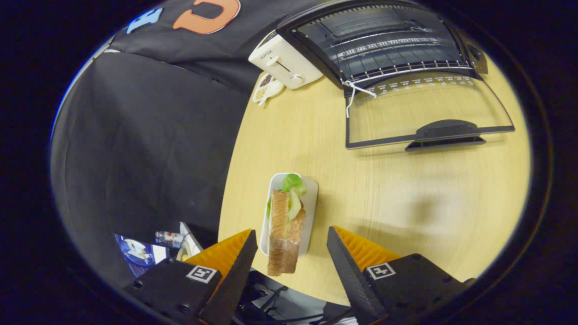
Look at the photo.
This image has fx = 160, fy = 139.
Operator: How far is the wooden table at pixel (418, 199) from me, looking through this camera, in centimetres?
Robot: Somewhere near 14.3 cm.
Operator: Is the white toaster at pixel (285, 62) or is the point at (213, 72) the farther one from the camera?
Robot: That's the point at (213, 72).
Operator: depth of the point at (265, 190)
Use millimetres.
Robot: 339 mm from the camera.
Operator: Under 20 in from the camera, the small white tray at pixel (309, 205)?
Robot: yes
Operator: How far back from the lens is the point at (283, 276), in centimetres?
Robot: Its depth is about 22.3 cm.
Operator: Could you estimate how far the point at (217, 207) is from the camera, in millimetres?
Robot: The point at (217, 207) sits about 931 mm away.
